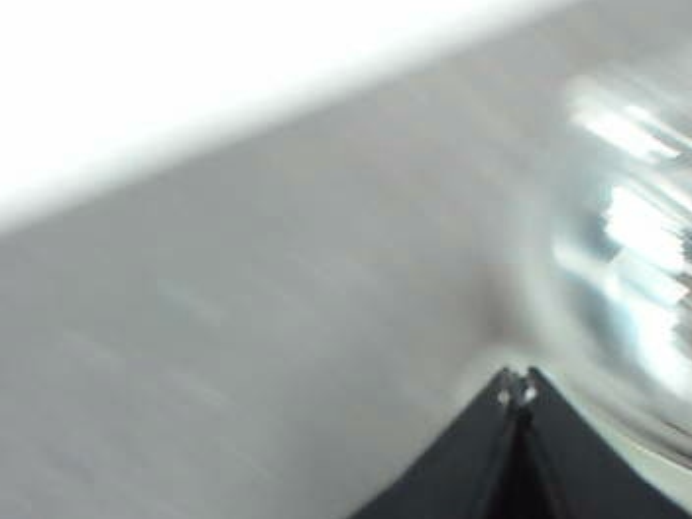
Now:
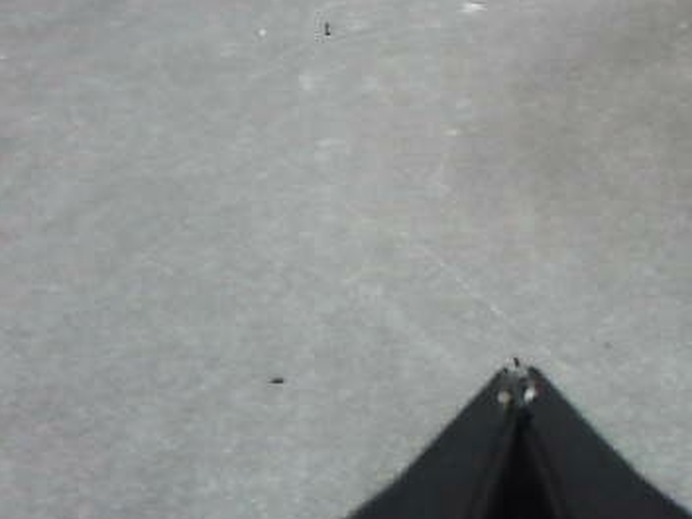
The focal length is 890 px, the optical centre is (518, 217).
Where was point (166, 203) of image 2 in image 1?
out of view
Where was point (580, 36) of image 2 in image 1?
[289, 398]
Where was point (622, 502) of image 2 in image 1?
on the gripper
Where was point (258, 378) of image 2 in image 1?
out of view
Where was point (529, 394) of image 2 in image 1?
on the gripper
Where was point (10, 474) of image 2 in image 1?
out of view
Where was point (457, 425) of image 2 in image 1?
on the gripper
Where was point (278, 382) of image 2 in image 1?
out of view
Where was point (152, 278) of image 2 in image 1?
out of view
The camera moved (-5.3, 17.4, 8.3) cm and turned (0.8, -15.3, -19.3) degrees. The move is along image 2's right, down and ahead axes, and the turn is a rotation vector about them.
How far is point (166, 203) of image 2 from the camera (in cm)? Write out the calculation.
Match in image 1: out of view, so can't triangulate
Depth ≈ 34.2 cm
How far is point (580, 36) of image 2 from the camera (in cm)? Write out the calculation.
Match in image 1: (289, 398)
Lens distortion: small
With the camera's turn undone = (289, 398) rotated by (-0.8, 15.3, 19.3) degrees = (480, 360)
Disparity in y = 360 - 36 = 324 px
Pixels from centre = 360 - 217 = 143 px
Depth = (focal length × move down - pixels from centre × move ahead) / disparity = (890 × 17.4 - 143 × 8.3) / 324 = (15486 - 1186.9) / 324 = 14299.1 / 324 = 44.1 cm
